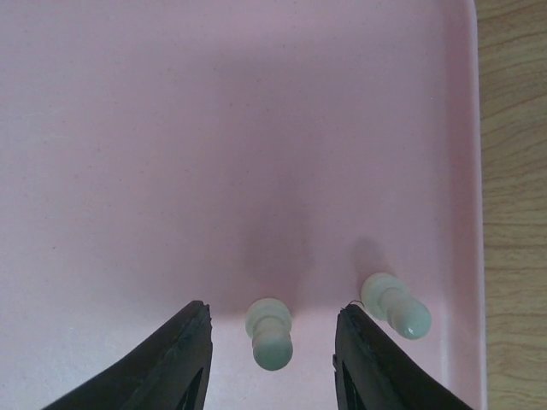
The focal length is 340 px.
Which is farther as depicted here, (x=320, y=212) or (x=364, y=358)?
(x=320, y=212)

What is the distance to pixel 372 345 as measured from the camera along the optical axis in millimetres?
68

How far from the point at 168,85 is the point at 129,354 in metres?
0.084

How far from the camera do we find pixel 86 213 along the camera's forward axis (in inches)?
4.44

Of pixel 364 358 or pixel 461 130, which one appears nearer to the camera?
pixel 364 358

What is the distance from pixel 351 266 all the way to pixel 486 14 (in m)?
0.105

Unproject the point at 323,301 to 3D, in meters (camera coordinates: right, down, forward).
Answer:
(0.018, 0.036, 0.122)

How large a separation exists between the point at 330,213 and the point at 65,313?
9.9cm

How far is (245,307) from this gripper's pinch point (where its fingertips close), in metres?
0.028

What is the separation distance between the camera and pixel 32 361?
0.376ft

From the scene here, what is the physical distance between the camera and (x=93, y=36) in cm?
10.9

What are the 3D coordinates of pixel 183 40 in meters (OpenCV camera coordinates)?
(-0.030, -0.055, 0.111)

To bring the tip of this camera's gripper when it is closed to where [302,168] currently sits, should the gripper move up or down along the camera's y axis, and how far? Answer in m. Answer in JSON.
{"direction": "up", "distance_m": 0.046}

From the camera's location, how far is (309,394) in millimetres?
125

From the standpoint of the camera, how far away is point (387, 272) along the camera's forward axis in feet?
0.405

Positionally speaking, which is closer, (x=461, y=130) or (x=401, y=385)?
(x=401, y=385)

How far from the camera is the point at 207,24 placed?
0.111 meters

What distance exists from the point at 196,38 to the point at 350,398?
116 mm

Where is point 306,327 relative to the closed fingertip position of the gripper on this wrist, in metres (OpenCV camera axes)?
(0.011, 0.011, 0.027)

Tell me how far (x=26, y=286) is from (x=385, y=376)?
0.385 feet

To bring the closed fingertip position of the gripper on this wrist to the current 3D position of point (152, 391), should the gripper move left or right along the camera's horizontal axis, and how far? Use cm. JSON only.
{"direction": "left", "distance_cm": 2.1}

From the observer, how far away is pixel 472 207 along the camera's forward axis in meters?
0.117

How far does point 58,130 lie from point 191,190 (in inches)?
1.89

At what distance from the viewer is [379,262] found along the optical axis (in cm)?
12.3

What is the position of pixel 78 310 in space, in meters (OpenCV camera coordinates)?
(-0.068, 0.037, 0.115)
